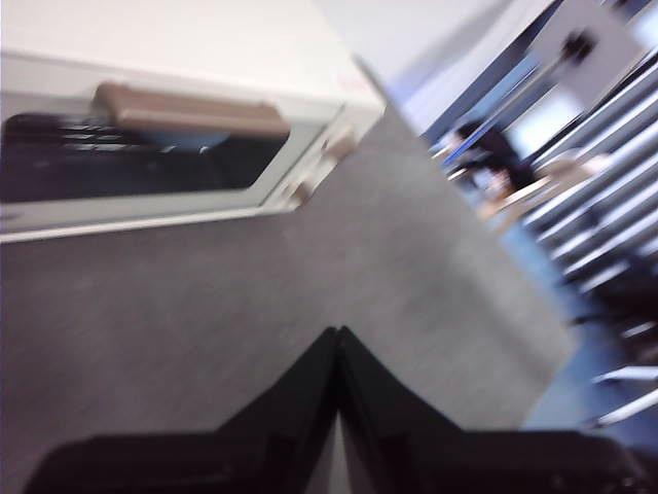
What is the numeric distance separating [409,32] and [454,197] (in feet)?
1.67

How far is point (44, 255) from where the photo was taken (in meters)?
0.39

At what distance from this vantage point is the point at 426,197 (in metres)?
0.92

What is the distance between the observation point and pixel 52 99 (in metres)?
0.25

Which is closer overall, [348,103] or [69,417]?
[69,417]

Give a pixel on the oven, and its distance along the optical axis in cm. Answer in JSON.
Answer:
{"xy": [186, 124], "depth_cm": 29.8}

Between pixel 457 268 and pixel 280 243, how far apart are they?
1.252 ft

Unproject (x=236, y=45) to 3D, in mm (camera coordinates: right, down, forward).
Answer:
(-73, -148, 343)

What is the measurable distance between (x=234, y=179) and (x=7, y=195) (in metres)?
0.18

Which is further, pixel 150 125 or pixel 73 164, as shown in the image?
pixel 73 164

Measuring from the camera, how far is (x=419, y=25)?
1.23 m

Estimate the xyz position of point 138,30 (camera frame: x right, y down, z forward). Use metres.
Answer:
(-0.120, -0.131, 0.284)

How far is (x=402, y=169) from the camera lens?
36.12 inches

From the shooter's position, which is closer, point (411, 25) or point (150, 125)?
point (150, 125)

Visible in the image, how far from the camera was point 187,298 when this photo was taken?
447 mm

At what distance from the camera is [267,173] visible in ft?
1.47

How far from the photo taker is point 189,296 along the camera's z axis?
1.476 feet

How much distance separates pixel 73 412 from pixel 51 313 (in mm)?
80
